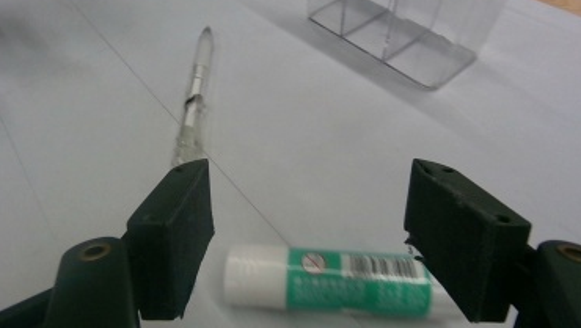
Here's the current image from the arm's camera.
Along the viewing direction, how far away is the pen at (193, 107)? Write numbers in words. twenty-two centimetres
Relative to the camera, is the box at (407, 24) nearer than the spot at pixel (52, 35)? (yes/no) yes
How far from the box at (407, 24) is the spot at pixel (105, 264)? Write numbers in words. twenty-one centimetres
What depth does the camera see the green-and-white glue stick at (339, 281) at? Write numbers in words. fourteen centimetres
